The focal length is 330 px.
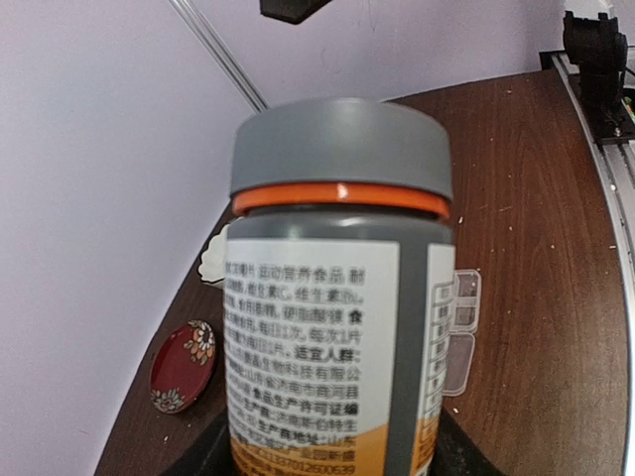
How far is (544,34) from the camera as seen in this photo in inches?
18.31

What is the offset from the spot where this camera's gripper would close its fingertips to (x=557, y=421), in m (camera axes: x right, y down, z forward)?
(0.187, 0.088, 0.109)

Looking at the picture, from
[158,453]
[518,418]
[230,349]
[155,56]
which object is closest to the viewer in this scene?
[230,349]

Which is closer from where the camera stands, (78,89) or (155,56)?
(78,89)

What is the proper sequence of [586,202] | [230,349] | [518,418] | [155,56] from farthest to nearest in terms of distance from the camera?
1. [155,56]
2. [586,202]
3. [518,418]
4. [230,349]

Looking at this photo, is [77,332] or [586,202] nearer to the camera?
[586,202]

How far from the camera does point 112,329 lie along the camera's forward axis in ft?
1.74

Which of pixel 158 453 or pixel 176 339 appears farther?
pixel 176 339

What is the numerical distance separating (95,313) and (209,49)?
689 millimetres

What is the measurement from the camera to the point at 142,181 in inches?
23.59

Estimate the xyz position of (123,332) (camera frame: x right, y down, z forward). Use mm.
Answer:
(-388, 161, 545)

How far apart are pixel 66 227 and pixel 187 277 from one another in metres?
0.26

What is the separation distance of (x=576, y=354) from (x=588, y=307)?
47 millimetres

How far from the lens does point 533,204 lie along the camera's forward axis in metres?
0.34

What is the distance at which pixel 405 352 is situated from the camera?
54 mm

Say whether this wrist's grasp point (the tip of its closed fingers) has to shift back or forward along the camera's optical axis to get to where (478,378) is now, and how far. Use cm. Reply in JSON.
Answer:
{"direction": "forward", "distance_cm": 17.2}

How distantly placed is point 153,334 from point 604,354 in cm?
70.7

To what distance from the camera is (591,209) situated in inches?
11.45

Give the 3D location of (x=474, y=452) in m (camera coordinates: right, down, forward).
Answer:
(0.035, 0.048, 0.063)

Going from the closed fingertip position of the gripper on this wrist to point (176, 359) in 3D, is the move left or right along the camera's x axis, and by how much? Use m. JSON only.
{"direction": "left", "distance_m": 0.244}

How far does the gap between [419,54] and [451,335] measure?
0.60 m

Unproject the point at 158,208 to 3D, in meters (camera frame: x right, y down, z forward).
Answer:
(-0.347, -0.082, 0.628)

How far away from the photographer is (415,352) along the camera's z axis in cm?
5.5

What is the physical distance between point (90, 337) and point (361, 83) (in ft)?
2.60

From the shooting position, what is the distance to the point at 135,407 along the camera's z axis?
1.556 feet

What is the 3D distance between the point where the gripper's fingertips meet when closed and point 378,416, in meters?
0.05

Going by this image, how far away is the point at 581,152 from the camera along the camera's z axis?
33.9 cm
